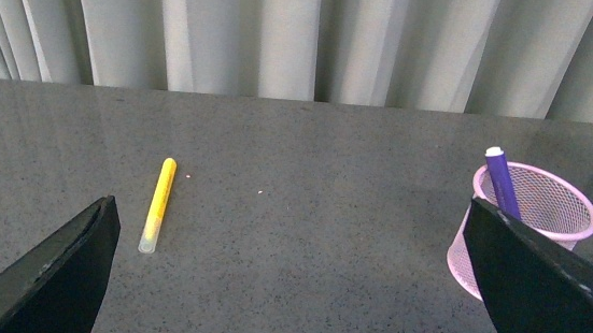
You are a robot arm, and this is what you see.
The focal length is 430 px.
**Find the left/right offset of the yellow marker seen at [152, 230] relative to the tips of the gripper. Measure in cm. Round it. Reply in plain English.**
I need to move sideways to line up with the yellow marker seen at [152, 230], and the move is 10cm left.

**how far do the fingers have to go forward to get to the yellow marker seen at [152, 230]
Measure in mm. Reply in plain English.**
Depth-wise, along the approach, the yellow marker seen at [152, 230] lies in front of the fingers by 235mm.

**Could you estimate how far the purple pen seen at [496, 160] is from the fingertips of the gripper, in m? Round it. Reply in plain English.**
Measured at the fingertips, my distance to the purple pen seen at [496, 160] is 0.33m.

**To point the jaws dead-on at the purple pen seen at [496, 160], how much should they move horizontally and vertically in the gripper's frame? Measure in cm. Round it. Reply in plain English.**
Aligning the claw with the purple pen seen at [496, 160] in the tool frame takes 20cm right and 14cm down.

